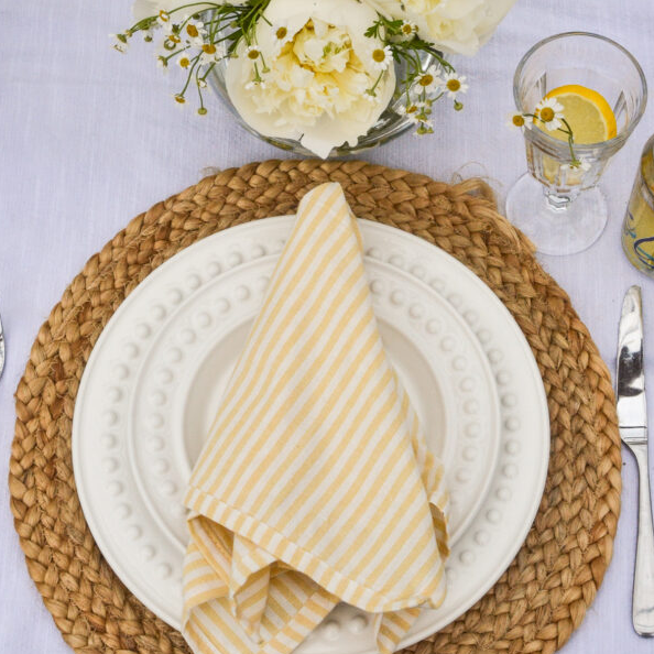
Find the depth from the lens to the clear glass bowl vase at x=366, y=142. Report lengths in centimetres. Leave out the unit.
102.4

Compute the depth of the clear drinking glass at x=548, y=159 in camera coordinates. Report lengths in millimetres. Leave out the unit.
999

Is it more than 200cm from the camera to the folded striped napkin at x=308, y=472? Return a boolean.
false

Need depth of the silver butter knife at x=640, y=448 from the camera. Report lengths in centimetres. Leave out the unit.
98.1

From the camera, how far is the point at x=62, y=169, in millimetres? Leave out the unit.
1092

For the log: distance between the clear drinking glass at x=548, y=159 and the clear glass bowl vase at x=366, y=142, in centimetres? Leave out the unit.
11.1

